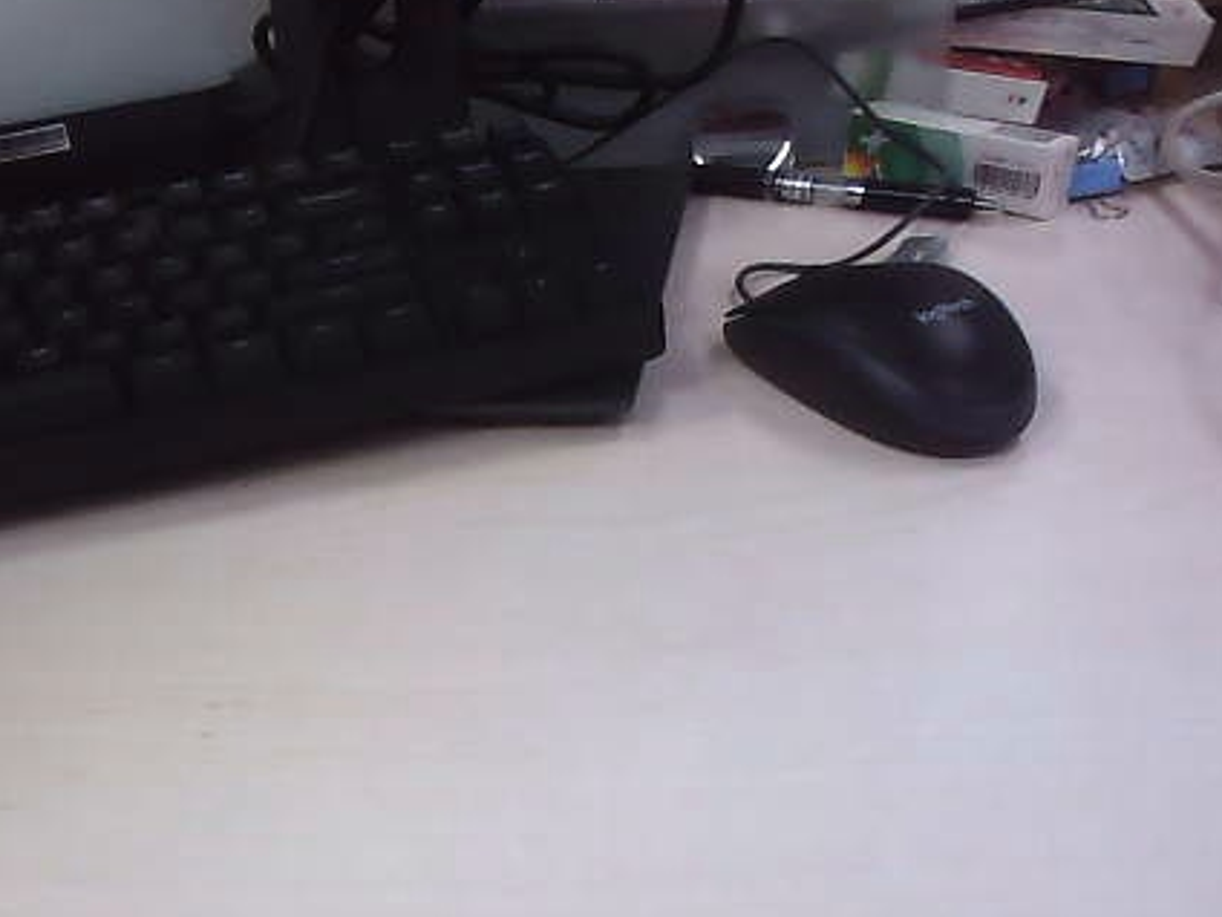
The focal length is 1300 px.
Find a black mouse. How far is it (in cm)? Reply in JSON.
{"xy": [889, 359], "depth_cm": 38.0}
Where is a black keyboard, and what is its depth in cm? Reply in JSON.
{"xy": [85, 312], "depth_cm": 41.1}
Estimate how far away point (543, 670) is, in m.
0.33
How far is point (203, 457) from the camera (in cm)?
39.6
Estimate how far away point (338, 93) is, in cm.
49.9
